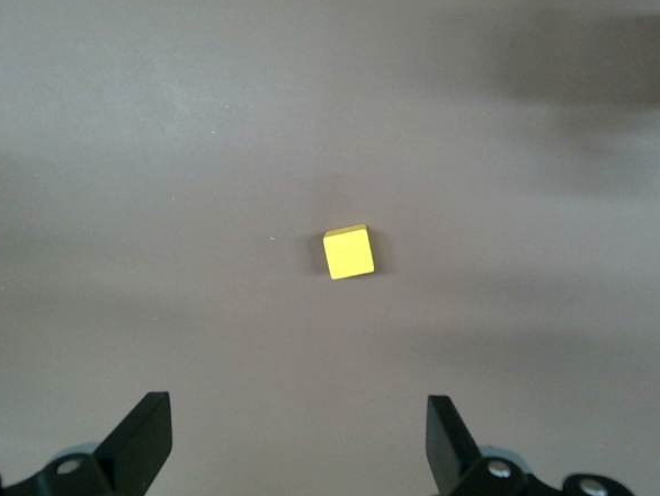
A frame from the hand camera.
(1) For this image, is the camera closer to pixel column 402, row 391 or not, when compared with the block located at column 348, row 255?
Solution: Nope
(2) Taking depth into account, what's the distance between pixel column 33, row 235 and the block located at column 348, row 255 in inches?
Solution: 16.1 inches
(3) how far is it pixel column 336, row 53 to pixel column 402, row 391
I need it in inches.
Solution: 16.6 inches
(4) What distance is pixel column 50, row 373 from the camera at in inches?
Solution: 23.3 inches
